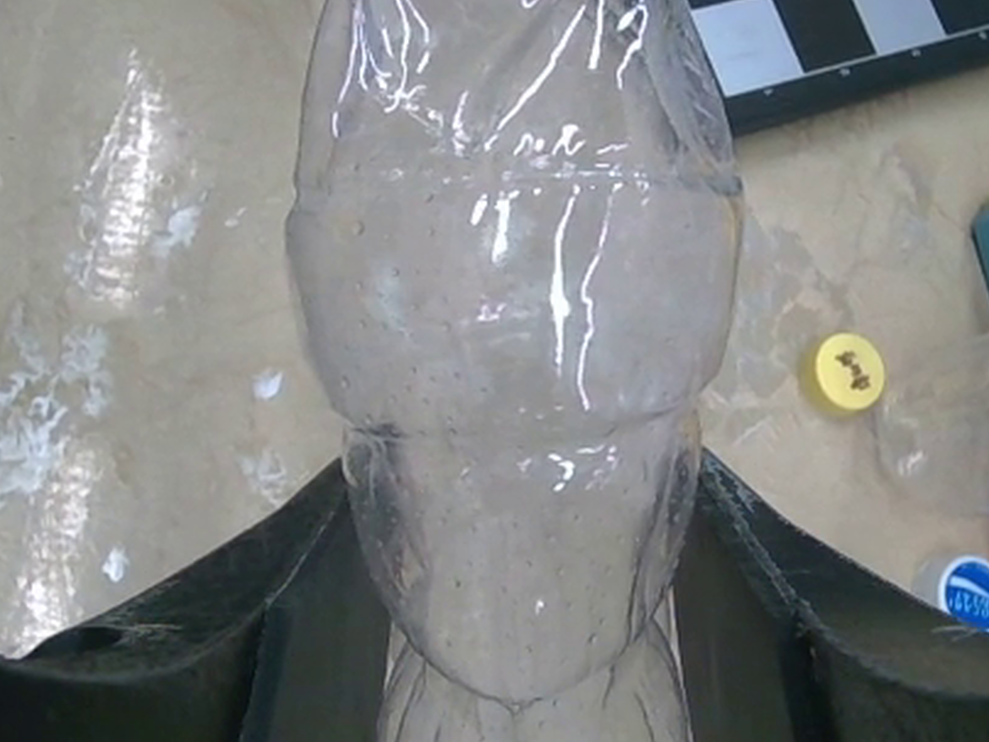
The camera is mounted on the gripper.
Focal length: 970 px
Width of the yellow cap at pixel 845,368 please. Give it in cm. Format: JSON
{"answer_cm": 3.0}
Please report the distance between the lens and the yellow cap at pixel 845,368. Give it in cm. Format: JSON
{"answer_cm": 35.2}
